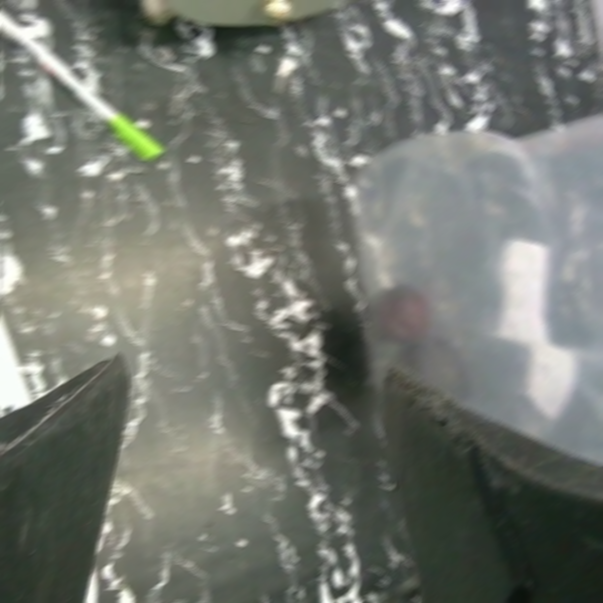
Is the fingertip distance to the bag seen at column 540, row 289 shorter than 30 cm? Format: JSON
{"estimate": true}

